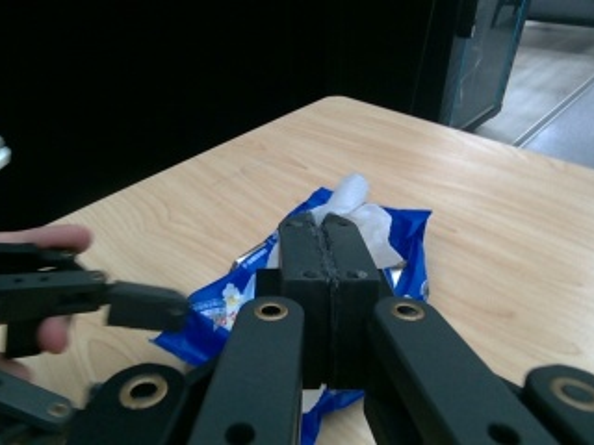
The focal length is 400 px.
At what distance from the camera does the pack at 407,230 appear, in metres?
It's roughly 0.323 metres from the lens.
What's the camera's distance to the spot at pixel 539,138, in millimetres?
Roughly 1814 millimetres from the viewpoint.
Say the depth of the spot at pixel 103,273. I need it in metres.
About 0.198 metres from the camera.
